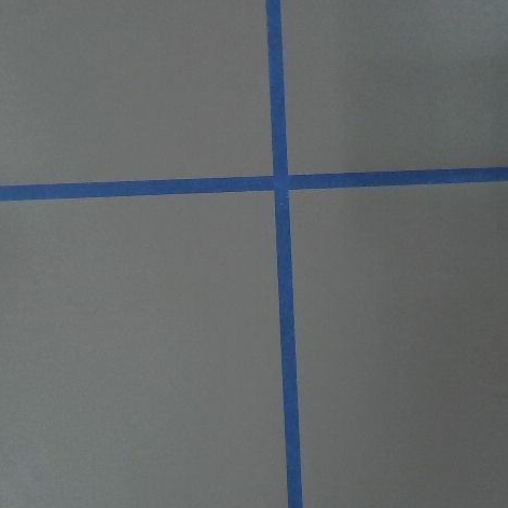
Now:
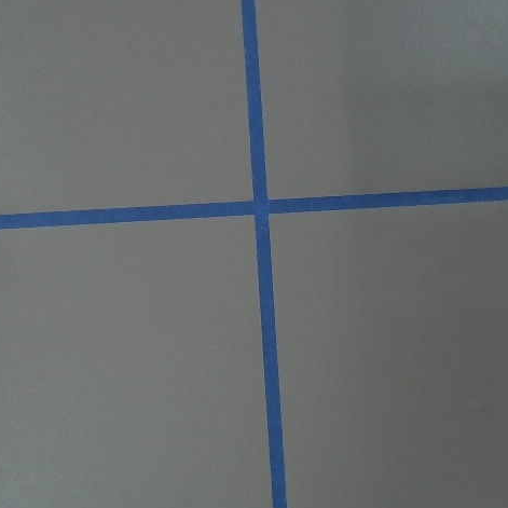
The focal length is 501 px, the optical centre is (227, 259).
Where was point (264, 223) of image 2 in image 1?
[284, 200]
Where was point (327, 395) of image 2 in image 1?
[345, 378]
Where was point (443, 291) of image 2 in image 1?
[467, 274]
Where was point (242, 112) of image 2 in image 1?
[263, 83]
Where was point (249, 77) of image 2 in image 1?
[271, 46]
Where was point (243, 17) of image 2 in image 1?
out of view
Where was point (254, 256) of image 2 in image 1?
[272, 233]
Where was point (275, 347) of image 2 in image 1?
[293, 328]
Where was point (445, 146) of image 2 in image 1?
[473, 123]
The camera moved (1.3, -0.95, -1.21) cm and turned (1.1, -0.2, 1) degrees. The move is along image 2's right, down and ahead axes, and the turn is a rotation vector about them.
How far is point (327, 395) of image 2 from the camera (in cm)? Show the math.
Match in image 1: (345, 378)
Lens distortion: small
Corrected for the turn = (345, 378) rotated by (-1.1, 0.2, -1) degrees = (350, 386)
Parallax in x = 350 - 327 = 23 px
Pixels from centre = 350 - 227 = 123 px
Depth = (focal length * move right - pixels from centre * move ahead) / parallax = (501 * 1.3 - 123 * (-1.21)) / 23 = (651.3 - (-148.83)) / 23 = 800.13 / 23 = 34.8 cm
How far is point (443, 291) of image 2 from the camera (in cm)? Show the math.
Match in image 1: (467, 274)
Lens distortion: small
Corrected for the turn = (467, 274) rotated by (-1.1, 0.2, -1) degrees = (470, 279)
Parallax in x = 470 - 443 = 27 px
Pixels from centre = 470 - 227 = 243 px
Depth = (focal length * move right - pixels from centre * move ahead) / parallax = (501 * 1.3 - 243 * (-1.21)) / 27 = (651.3 - (-294.03)) / 27 = 945.33 / 27 = 35.0 cm
